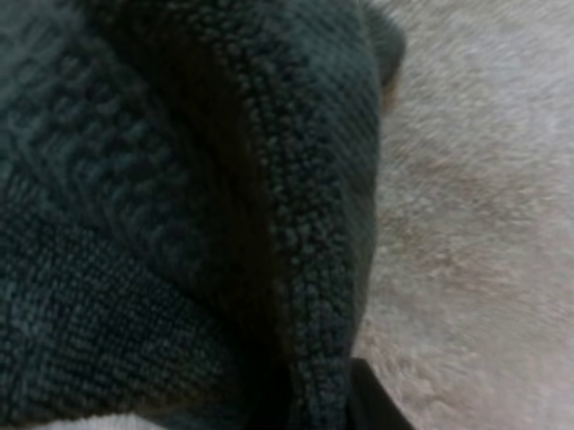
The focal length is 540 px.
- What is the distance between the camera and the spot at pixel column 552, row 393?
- around 24.6 centimetres
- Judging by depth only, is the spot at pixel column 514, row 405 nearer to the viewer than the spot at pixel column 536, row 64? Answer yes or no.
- no
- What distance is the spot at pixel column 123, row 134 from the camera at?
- around 12.9 centimetres
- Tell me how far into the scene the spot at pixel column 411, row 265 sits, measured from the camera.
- around 21.6 centimetres
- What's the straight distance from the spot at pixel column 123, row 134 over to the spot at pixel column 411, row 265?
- around 12.9 centimetres
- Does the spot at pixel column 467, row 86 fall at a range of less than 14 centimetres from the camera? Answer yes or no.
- no
